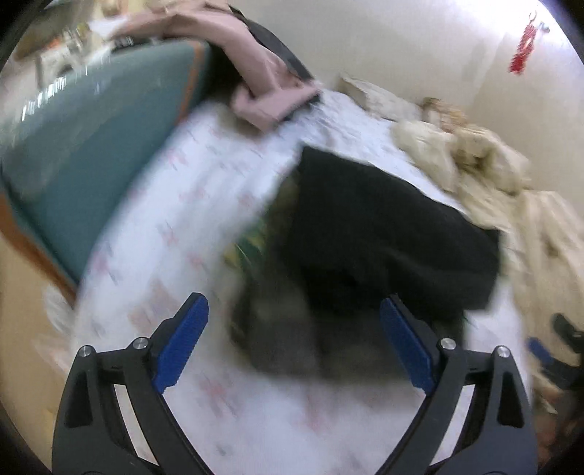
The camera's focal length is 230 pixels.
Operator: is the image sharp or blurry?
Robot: It's fairly soft and blurry overall, especially in the background.
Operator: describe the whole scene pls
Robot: Dark folded fabric sits in a pile on a pale patterned sheet, with more crumpled cloth towards the back. A teal padded panel runs along the left side. Dark gripper fingers with blue parts reach in from the bottom of the frame.
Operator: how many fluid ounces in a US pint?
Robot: 16 fluid ounces
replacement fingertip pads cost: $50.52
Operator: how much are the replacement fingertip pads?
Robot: $50.52
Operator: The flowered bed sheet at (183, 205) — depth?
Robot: The flowered bed sheet at (183, 205) sits about 28.7cm away.
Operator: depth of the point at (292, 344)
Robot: The depth is 17.9cm.
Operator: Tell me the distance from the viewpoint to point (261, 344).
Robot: Roughly 16.8cm from the viewpoint.
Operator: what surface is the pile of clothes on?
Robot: It's on a bed covered with a light floral sheet.
